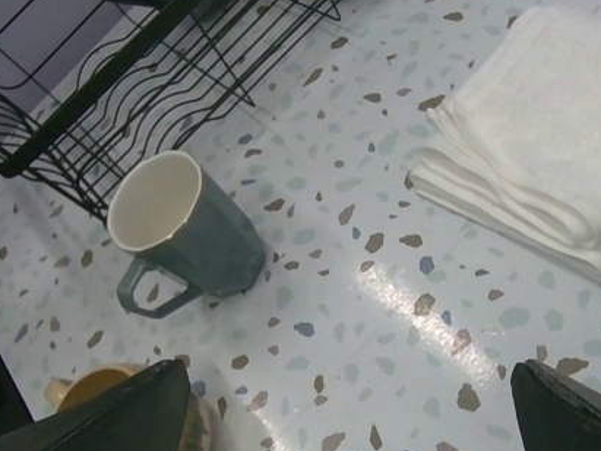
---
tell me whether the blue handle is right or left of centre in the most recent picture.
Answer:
left
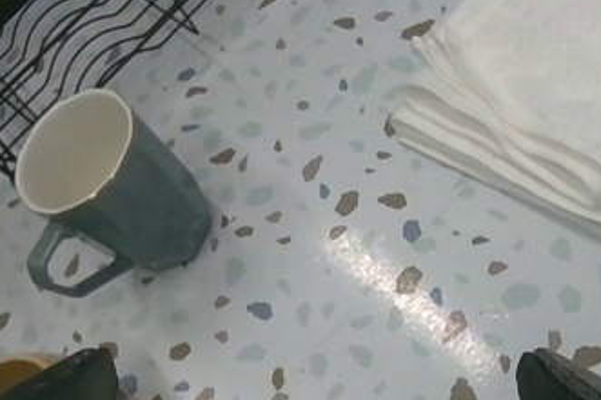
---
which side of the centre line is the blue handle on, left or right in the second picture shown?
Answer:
left
